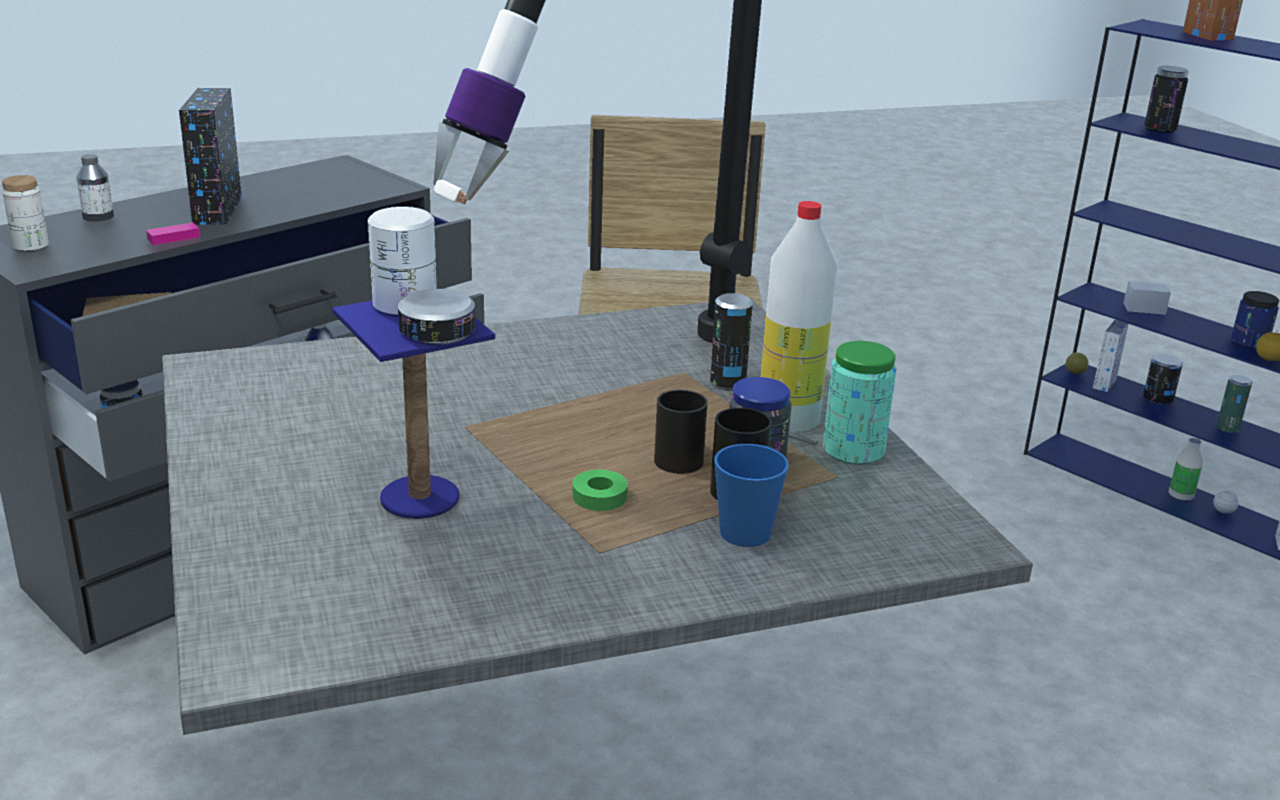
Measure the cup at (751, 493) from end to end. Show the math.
True size ≈ 12.2 cm
Edges: (751, 444), (751, 546)
Size in the image = 546 - 444 = 102 px
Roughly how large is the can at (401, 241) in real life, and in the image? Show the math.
True size ≈ 10.3 cm
Edges: (400, 207), (405, 296)
Size in the image = √((405 - 400)² + (296 - 207)²) = 89 px
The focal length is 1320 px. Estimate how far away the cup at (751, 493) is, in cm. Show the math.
Depth = focal length · true size / size in the image = 1320 · 12.2 / 102 = 157.9 cm
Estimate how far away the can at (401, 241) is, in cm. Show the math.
Depth = focal length · true size / size in the image = 1320 · 10.3 / 89 = 152.8 cm
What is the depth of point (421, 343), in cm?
146.0
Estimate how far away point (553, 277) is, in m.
4.53
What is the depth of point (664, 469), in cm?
170.5
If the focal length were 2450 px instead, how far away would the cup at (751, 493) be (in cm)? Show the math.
Depth = focal length · true size / size in the image = 2450 · 12.2 / 102 = 293.0 cm
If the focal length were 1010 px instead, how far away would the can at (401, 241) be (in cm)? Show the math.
Depth = focal length · true size / size in the image = 1010 · 10.3 / 89 = 116.9 cm
